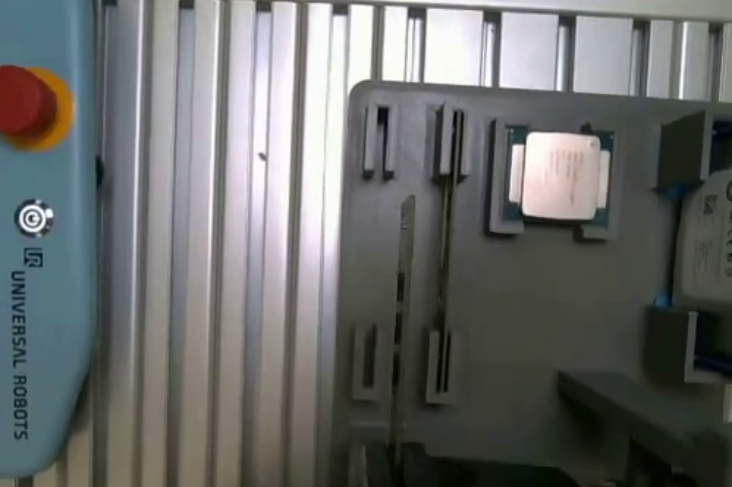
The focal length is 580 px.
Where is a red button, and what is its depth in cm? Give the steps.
Pixel: (16, 103)
Edge pixels: (1, 133), (31, 72)
Apparent size = √((31 − 1)² + (133 − 72)²) = 68 px
Real size ≈ 2.8 cm
Distance from the camera = focal length × real size / apparent size = 580 × 2.8 / 68 = 23.9 cm
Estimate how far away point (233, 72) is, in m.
0.303
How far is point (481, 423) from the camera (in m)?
0.301
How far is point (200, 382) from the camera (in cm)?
30.8
